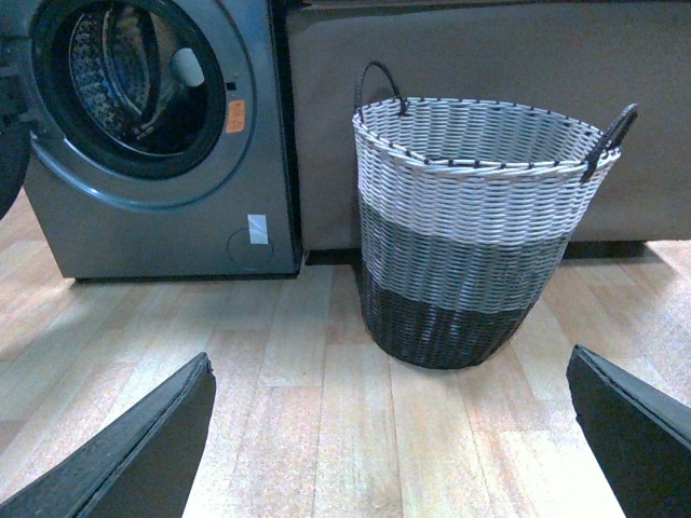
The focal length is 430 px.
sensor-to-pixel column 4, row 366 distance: 85.5cm
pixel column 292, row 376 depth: 82.1cm
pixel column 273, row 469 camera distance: 65.5cm
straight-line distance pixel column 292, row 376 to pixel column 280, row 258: 32.1cm
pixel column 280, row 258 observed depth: 104.0cm
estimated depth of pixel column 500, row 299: 70.9cm
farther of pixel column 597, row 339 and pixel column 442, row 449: pixel column 597, row 339
